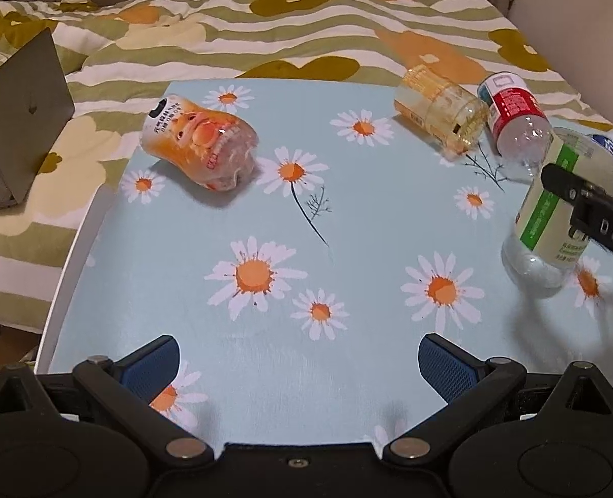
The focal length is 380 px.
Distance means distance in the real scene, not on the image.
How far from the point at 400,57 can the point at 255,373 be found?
0.786 m

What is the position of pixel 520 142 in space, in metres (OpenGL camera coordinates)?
(0.202, 0.101, -0.307)

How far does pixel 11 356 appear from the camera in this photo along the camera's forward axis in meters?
0.618

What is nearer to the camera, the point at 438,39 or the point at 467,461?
the point at 467,461

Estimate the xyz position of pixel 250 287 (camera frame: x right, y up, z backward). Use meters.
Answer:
(-0.037, -0.026, -0.249)

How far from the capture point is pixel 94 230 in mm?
240

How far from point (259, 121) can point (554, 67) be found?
1.239 meters

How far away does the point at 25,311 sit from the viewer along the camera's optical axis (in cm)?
54.1

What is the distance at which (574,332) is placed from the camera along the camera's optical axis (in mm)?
239

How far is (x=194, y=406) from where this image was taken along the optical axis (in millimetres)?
202

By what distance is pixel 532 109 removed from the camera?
0.303m

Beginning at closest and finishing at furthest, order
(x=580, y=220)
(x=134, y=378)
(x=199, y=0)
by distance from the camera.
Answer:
(x=134, y=378), (x=580, y=220), (x=199, y=0)

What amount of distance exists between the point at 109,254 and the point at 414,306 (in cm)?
21.5

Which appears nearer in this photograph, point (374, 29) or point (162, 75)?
point (162, 75)

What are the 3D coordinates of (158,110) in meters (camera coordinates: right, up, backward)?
(-0.116, 0.110, -0.270)

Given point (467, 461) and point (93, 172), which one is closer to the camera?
point (467, 461)

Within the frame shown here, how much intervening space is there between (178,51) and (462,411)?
92.3 centimetres

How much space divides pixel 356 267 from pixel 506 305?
11.8 centimetres

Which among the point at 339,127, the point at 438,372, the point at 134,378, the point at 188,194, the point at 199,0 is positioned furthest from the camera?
the point at 199,0

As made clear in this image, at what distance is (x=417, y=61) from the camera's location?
2.596ft

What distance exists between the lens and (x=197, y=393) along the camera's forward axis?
206 millimetres

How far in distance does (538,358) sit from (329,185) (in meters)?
0.211

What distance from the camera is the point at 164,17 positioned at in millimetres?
875
